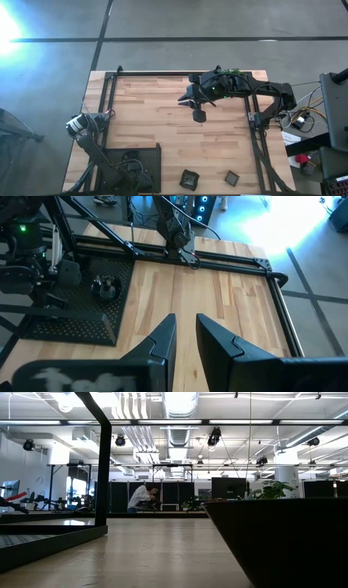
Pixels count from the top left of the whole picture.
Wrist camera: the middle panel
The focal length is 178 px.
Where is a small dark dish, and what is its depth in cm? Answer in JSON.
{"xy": [106, 287], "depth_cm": 52.0}
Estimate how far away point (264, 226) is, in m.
2.562
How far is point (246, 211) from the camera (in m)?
2.772
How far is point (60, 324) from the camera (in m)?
0.469
